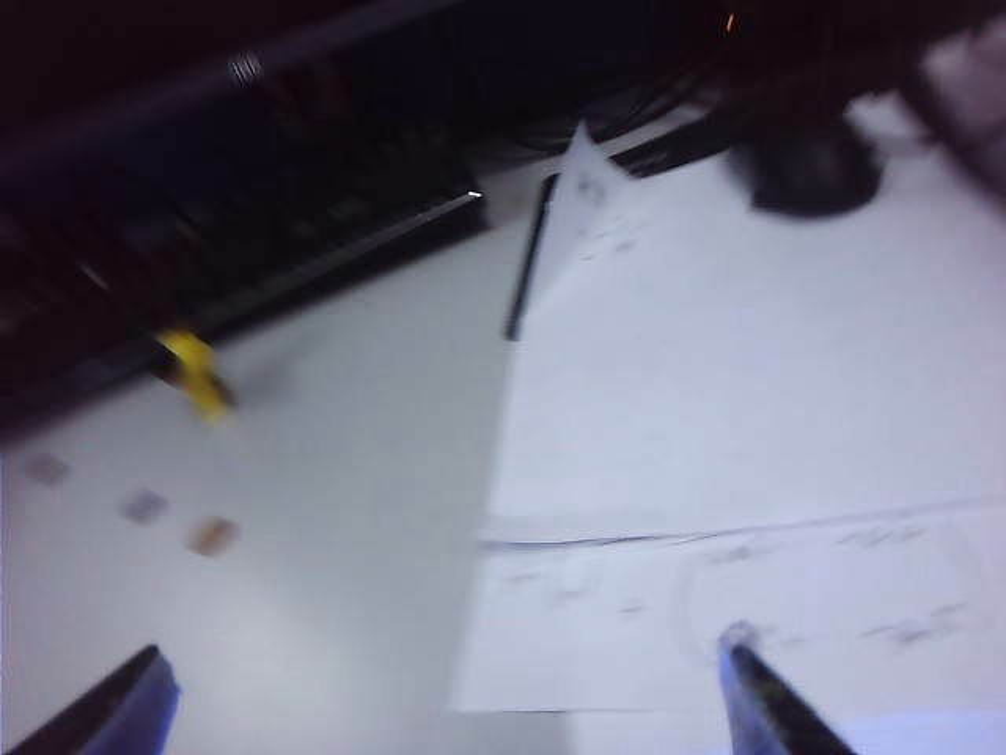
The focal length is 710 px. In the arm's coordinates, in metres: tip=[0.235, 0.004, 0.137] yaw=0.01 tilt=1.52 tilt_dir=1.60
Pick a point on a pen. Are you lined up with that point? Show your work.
Pen: pixel (525, 260)
Going straight down, the gripper lands: below the picture
Offset right in the picture ≈ -0.031 m
Offset up in the picture ≈ 0.349 m
Picture right, in the arm's axes = (cos(yaw), sin(yaw)) = (cos(0.01), sin(0.01)) = (1.000, 0.010)
Picture up, in the arm's axes = (-sin(yaw), cos(yaw)) = (-0.010, 1.000)
Move = offset right · picture right + offset up · picture up = -0.031 · (1.000, 0.010) + 0.349 · (-0.010, 1.000) = (-0.034, 0.349) m
Target = tip + move = (0.235, 0.004) + (-0.034, 0.349) = (0.201, 0.353) m
Distance to move = √((-0.034)² + 0.349²) = 0.351 m
Lined up (within 0.02 m)? 0.351 ≥ 0.02, so no
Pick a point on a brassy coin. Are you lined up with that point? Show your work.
Brassy coin: pixel (211, 537)
Going straight down, the gripper lands: below the picture
Offset right in the picture ≈ -0.189 m
Offset up in the picture ≈ 0.175 m
Picture right, in the arm's axes = (cos(yaw), sin(yaw)) = (cos(0.01), sin(0.01)) = (1.000, 0.010)
Picture up, in the arm's axes = (-sin(yaw), cos(yaw)) = (-0.010, 1.000)
Move = offset right · picture right + offset up · picture up = -0.189 · (1.000, 0.010) + 0.175 · (-0.010, 1.000) = (-0.191, 0.173) m
Target = tip + move = (0.235, 0.004) + (-0.191, 0.173) = (0.044, 0.177) m
Distance to move = √((-0.191)² + 0.173²) = 0.258 m
Lined up (within 0.02 m)? 0.258 ≥ 0.02, so no
